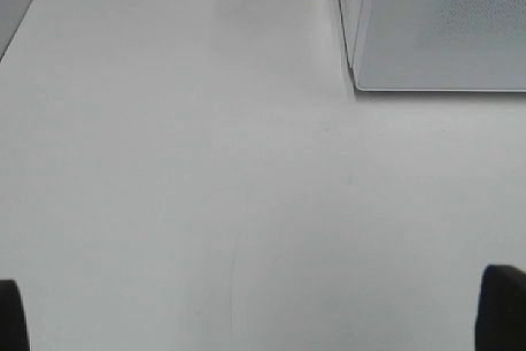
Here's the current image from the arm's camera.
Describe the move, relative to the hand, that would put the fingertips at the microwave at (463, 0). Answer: right 17.8 centimetres; up 3.0 centimetres; forward 36.6 centimetres
